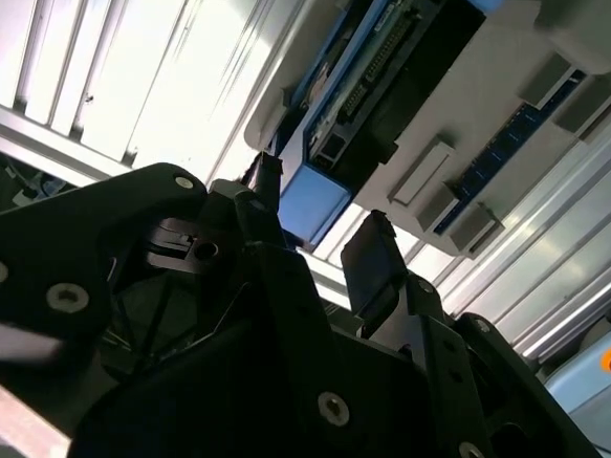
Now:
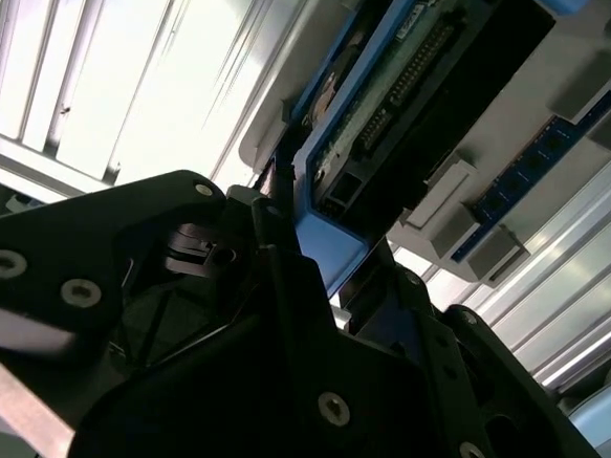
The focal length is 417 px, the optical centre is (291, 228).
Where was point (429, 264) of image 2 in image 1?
[416, 240]
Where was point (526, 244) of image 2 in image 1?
[503, 221]
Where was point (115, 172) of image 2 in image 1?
[133, 155]
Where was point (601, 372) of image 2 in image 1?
[575, 342]
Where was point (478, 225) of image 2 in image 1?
[457, 201]
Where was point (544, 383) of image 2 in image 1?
[525, 353]
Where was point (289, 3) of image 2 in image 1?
[288, 4]
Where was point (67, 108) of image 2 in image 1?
[91, 97]
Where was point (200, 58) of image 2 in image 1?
[210, 52]
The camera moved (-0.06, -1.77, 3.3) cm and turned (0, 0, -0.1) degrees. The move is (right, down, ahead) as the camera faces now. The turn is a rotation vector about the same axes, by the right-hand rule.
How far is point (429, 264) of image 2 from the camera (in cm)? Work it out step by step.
Same point in image 1: (416, 240)
Lens distortion: small
Without the rotation = (416, 240) rotated by (0, 0, 0.1) degrees = (416, 240)
Disparity in y = 240 - 264 = -24 px
Pixels from centre = 240 - 228 = 12 px
Depth = (focal length * move down - pixels from centre * move ahead) / disparity = (417 * (-1.77) - 12 * 3.3) / (-24) = (-738.09 - 39.6) / (-24) = -777.69 / (-24) = 32.4 cm
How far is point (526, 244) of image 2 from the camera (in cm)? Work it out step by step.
Same point in image 1: (503, 221)
Lens distortion: small
Without the rotation = (503, 221) rotated by (0, 0, 0.1) degrees = (503, 221)
Disparity in x = 503 - 526 = -23 px
Pixels from centre = 503 - 291 = 212 px
Depth = (focal length * move right - pixels from centre * move ahead) / disparity = (417 * (-0.06) - 212 * 3.3) / (-23) = (-25.02 - 699.6) / (-23) = -724.62 / (-23) = 31.5 cm
